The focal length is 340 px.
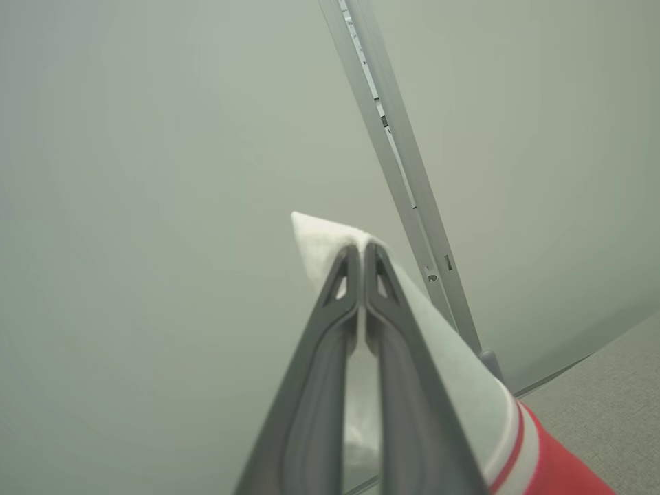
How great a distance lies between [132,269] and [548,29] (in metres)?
0.87

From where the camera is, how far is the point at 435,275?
0.69 metres

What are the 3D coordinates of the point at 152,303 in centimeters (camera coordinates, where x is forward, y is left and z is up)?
(60.1, 30.7, -9.7)

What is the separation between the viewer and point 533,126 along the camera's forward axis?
63.1 cm

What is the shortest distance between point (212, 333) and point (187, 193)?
25.9cm

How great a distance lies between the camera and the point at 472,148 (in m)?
0.62

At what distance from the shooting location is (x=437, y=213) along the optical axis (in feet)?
2.13

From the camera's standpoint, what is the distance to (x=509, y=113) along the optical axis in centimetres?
61.6

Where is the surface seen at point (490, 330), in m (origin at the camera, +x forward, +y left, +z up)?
(0.750, -0.367, -0.190)

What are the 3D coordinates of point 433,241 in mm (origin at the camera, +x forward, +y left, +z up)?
(665, -208, 12)

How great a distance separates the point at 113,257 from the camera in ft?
1.87

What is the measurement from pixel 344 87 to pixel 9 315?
0.67m

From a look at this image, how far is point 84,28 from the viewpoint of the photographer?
479 millimetres

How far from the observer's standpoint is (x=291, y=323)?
0.66 m

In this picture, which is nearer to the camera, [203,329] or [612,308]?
[203,329]

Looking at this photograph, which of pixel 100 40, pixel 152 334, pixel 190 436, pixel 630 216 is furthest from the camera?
pixel 630 216

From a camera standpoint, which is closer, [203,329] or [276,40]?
[276,40]

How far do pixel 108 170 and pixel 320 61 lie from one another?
0.38m

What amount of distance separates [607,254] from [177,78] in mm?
969

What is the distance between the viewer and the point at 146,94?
516 mm

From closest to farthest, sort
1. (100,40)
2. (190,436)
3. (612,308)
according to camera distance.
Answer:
(100,40), (190,436), (612,308)

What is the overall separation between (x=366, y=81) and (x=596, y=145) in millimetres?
521

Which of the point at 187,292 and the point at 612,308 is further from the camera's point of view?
the point at 612,308
